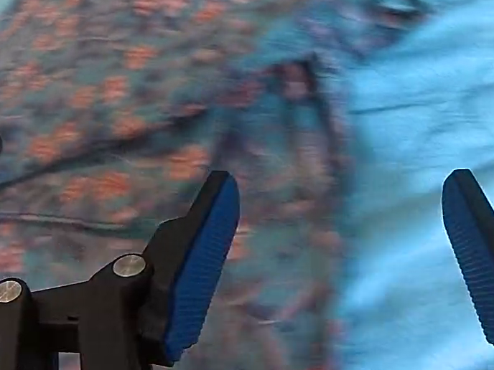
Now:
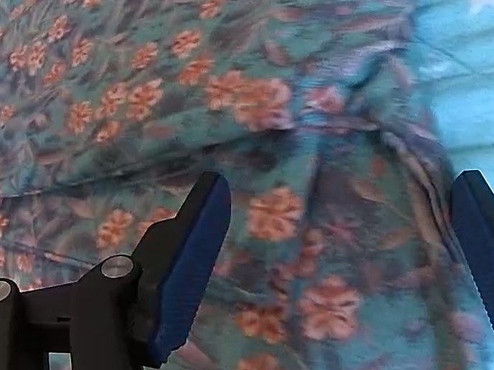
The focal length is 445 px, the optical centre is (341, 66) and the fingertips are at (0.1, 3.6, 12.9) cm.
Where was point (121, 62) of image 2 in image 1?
[95, 75]
